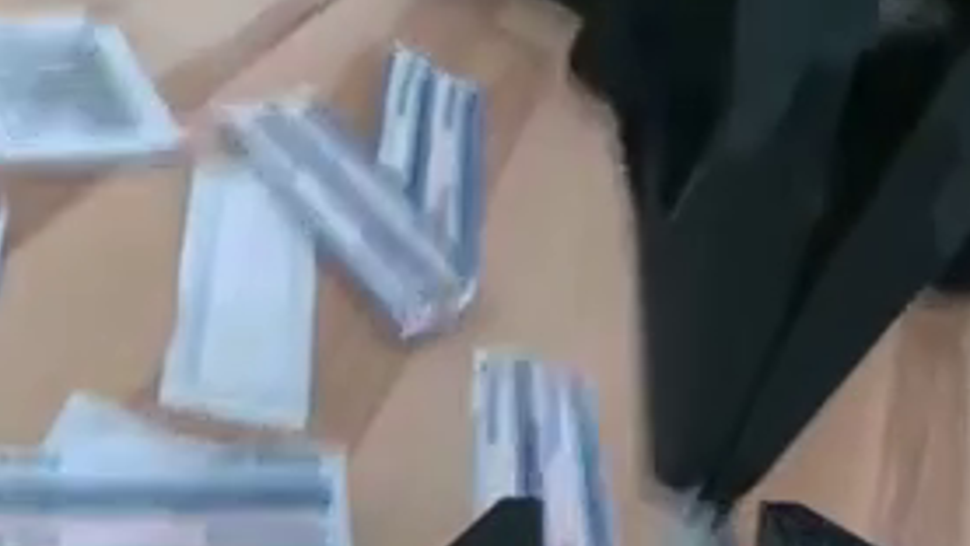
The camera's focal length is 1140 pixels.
If the frame stays fixed, which way must the picture move to put the strip in the centre, left or right?
Right

In a per-half count of items, which half's total, right or left, does the strip not add to?
Right

